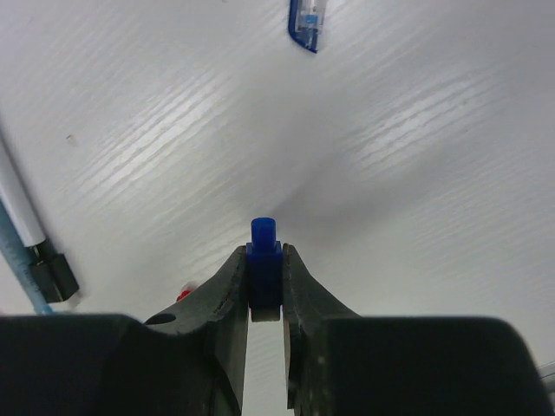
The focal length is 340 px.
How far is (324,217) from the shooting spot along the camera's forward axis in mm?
160

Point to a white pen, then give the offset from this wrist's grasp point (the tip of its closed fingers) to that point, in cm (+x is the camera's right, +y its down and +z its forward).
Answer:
[19, 204], offset (-11.9, -2.2, 1.2)

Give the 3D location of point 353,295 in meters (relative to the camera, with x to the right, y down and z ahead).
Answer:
(0.038, 0.044, 0.177)

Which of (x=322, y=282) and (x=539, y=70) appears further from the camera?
(x=322, y=282)

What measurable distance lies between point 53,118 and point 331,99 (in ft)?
0.397

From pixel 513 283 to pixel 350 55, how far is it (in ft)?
0.449

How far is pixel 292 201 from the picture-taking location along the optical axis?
0.158 m

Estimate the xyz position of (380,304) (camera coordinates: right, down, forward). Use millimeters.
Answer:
(53, 49, 178)

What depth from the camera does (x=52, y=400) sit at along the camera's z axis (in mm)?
30

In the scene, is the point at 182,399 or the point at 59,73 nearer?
the point at 182,399

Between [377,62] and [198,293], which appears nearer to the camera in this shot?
[198,293]

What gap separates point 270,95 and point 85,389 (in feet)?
0.419

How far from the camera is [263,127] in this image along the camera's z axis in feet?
0.478

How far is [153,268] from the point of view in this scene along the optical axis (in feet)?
0.581

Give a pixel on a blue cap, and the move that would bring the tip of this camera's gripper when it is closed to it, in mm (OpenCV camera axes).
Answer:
(264, 273), offset (0, 4, -25)

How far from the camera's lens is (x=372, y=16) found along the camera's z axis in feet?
0.417

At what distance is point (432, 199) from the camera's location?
154 mm

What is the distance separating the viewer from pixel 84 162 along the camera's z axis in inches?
6.14

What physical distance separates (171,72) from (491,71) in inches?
5.00
